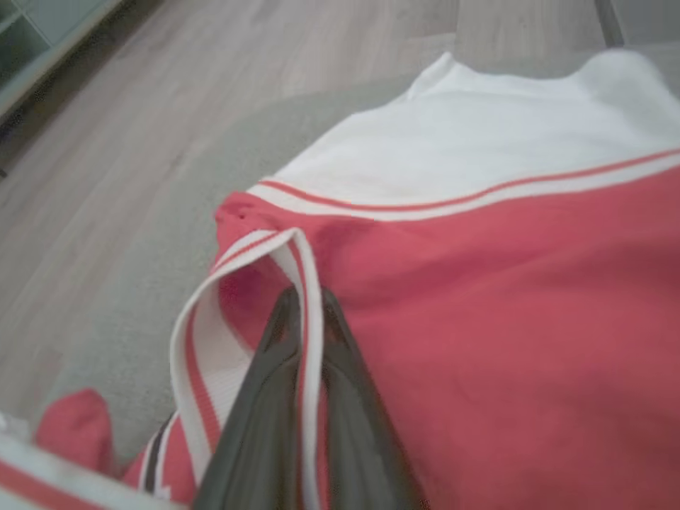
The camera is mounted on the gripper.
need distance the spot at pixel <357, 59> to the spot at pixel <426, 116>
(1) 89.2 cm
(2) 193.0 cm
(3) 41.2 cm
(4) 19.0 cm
(1)
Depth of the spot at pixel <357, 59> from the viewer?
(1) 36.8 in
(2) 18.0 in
(1)
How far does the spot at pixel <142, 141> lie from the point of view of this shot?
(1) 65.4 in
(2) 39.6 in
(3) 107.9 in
(2)
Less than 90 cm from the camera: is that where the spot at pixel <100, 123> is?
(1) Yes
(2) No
(2)
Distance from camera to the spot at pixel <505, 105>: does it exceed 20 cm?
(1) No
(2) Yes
(1)
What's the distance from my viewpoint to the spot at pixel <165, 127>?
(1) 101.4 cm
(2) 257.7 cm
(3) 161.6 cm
(1)
